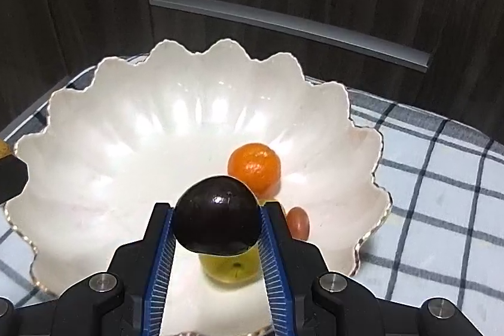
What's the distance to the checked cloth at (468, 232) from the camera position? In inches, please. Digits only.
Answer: 10.2
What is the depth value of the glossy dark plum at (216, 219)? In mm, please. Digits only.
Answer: 106
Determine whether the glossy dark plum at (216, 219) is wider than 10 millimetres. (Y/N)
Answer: Y
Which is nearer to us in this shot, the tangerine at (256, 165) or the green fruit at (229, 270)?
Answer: green fruit
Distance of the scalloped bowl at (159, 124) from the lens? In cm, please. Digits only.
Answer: 36.0
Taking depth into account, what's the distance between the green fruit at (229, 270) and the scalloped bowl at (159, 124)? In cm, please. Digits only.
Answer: 17.5
